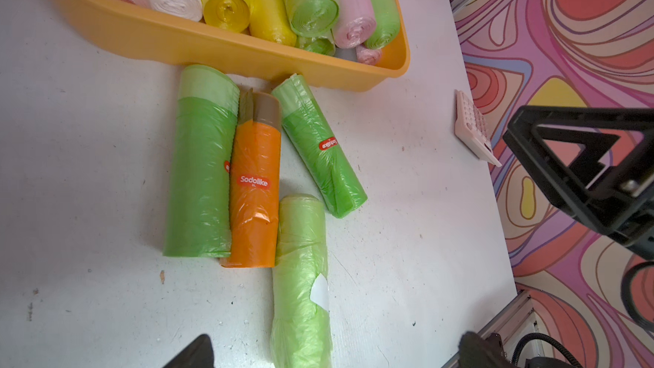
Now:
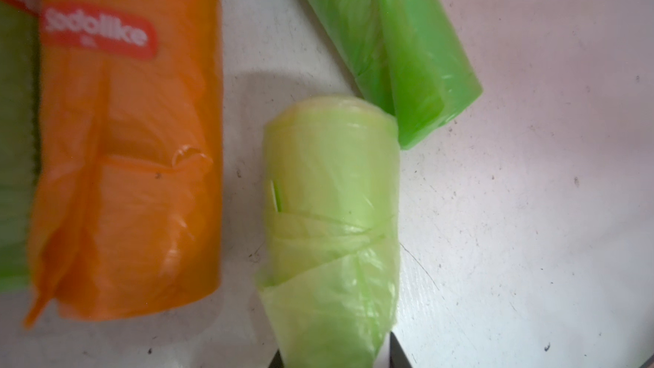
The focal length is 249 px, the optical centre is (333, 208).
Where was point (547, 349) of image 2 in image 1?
[414, 324]
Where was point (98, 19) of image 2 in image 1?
[255, 179]
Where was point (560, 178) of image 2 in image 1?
[413, 234]
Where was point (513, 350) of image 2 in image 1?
[396, 323]
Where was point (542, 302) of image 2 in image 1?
[409, 298]
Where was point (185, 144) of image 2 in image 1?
[273, 215]
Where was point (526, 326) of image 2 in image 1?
[401, 310]
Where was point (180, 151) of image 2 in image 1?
[272, 217]
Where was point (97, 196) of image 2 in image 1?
[251, 230]
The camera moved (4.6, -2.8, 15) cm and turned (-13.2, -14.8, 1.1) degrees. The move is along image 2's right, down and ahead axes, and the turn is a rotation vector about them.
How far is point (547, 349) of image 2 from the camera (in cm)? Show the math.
In image 1: (414, 324)
Lens distortion: small, but non-square pixels can throw off triangulation
Depth by eye ≈ 18.7 cm
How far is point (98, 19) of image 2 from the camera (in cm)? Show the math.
In image 1: (255, 179)
Lens distortion: small, but non-square pixels can throw off triangulation
Depth by eye ≈ 6.0 cm
